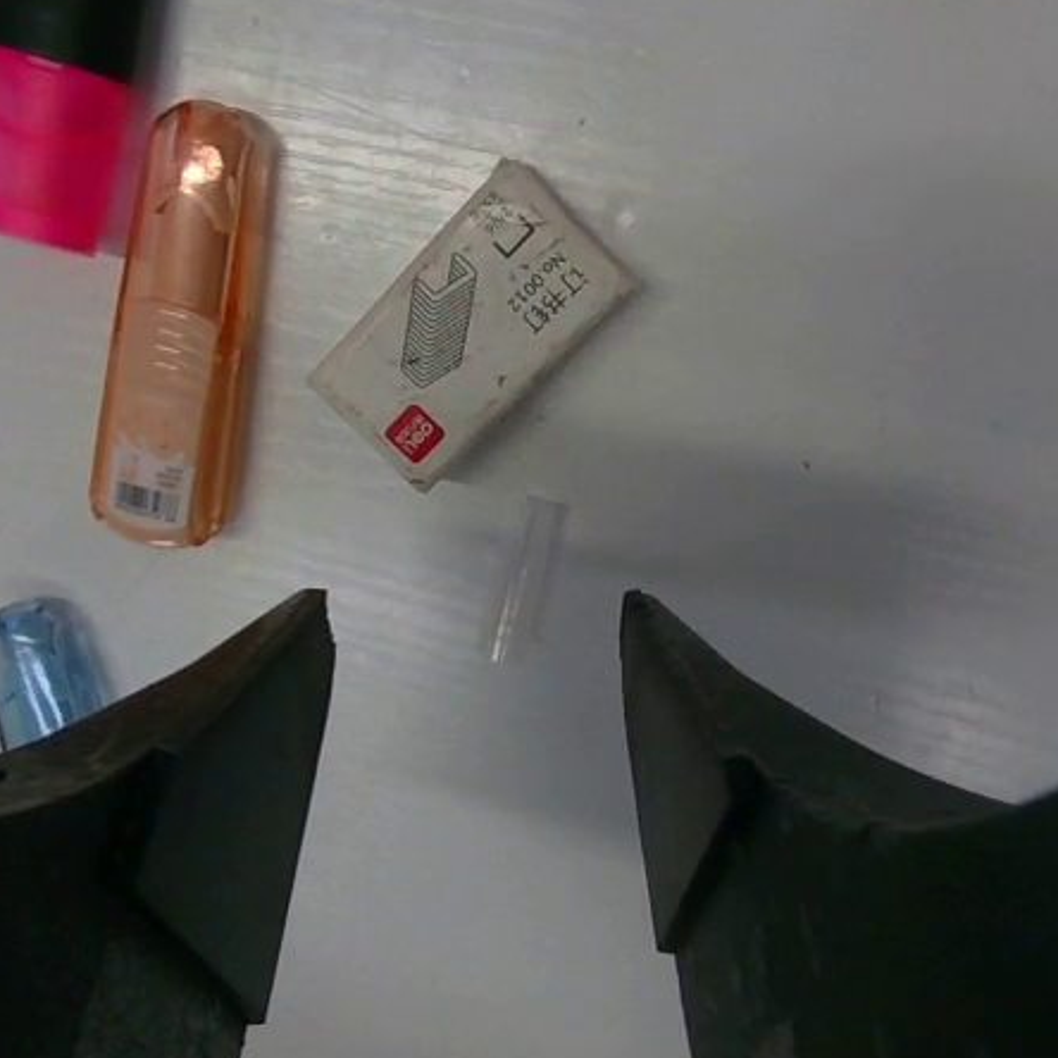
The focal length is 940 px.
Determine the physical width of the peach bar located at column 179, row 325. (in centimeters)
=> 2.7 cm
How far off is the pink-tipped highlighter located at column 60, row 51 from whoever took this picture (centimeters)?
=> 16.1 cm
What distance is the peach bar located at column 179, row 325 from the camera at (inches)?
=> 6.8 in
